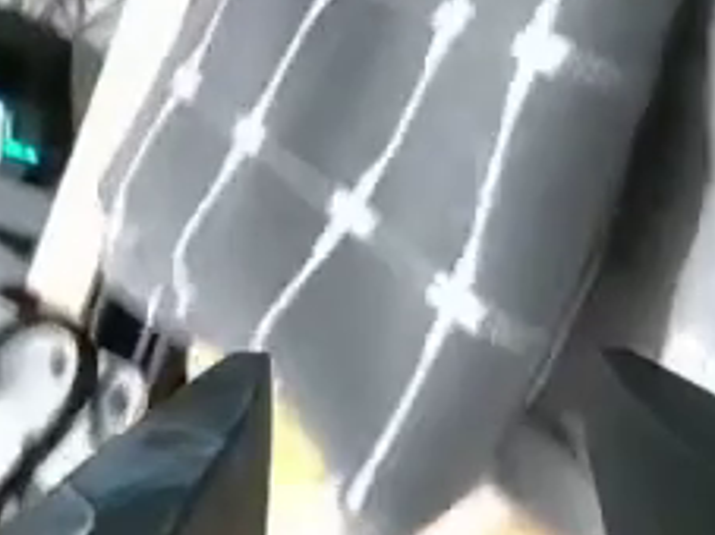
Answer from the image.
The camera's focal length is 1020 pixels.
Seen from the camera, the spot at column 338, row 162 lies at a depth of 16.5 centimetres.
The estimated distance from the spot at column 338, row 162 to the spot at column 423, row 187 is 2.1 centimetres.
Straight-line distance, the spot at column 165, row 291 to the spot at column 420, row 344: 6.4 centimetres.
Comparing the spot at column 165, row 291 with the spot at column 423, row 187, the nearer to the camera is the spot at column 423, row 187.
